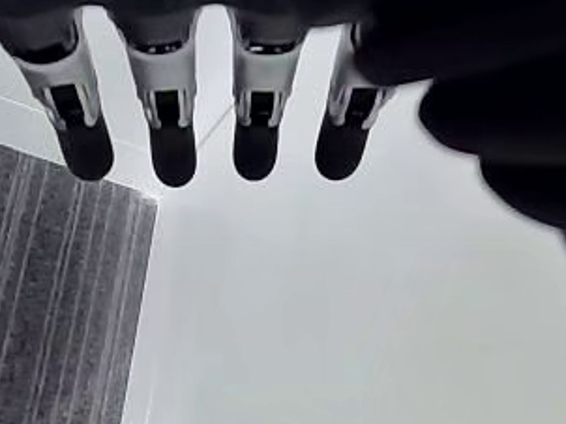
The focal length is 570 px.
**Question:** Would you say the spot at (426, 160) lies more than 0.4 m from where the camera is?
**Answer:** no

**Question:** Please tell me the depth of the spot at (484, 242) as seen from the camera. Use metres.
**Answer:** From where the picture was taken, the spot at (484, 242) is about 0.222 m away.

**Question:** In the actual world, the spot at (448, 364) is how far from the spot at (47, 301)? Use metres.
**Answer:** The segment joining the spot at (448, 364) and the spot at (47, 301) has a length of 0.508 m.

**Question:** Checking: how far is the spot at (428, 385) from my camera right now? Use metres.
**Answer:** From the lens, the spot at (428, 385) is about 0.226 m away.

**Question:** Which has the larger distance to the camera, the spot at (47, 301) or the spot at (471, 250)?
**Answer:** Between the spot at (47, 301) and the spot at (471, 250), the greater distance from the camera belongs to the spot at (47, 301).

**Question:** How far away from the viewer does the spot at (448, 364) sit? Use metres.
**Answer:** The distance between the camera and the spot at (448, 364) comes out to 0.219 m.

